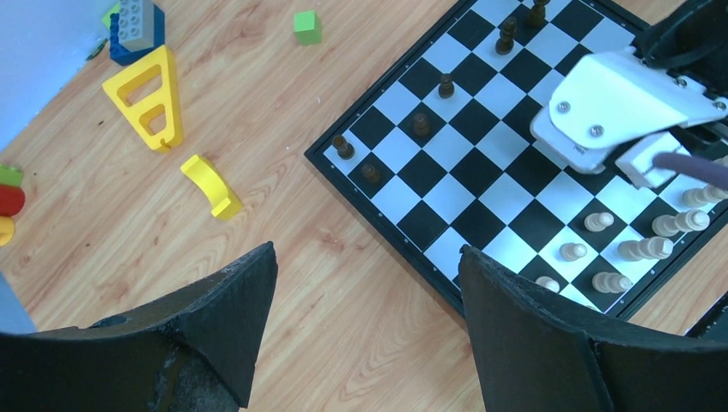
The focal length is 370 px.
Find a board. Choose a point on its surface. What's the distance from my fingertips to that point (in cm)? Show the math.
Where the fingertips would meet: pixel (367, 253), depth ≈ 14.9 cm
Board: pixel (474, 186), depth ≈ 34.7 cm
Forward = object depth - fingertip depth = 34.7 - 14.9 = 19.8 cm
Right of the fingertips ≈ 9.8 cm
Down from the fingertips ≈ -3.9 cm
Total distance = sqrt(forward^2 + right^2 + down^2) = sqrt(19.8^2 + 9.8^2 + (-3.9)^2) = 22.4 cm
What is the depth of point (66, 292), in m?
0.44
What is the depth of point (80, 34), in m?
0.48
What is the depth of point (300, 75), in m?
0.43
